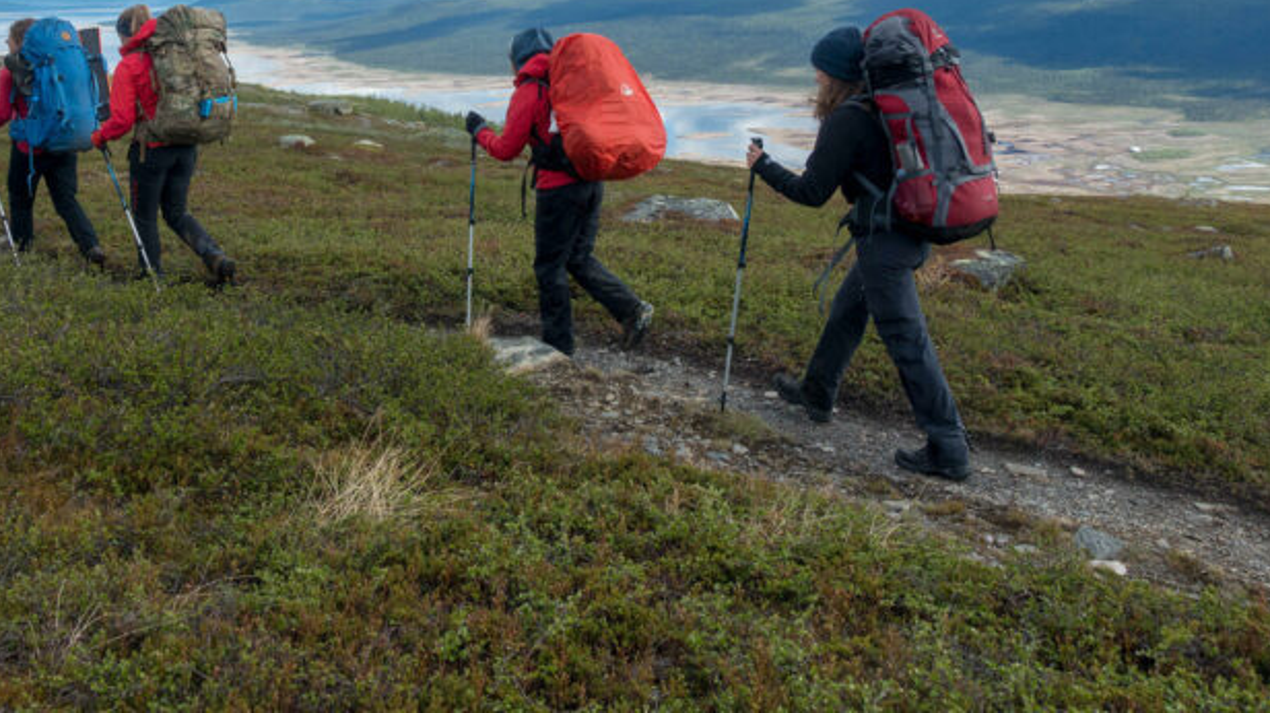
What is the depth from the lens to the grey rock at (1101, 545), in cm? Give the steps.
Edges: (1073, 536), (1122, 552)
True span parallel to the image plane ≈ 39.2 cm
Span in pixels = √((1122 - 1073)² + (552 - 536)²) = 52 px
Focal length ≈ 860 px
Depth = focal length · true span / span in pixels = 860 · 39.2 / 52 = 648.3 cm
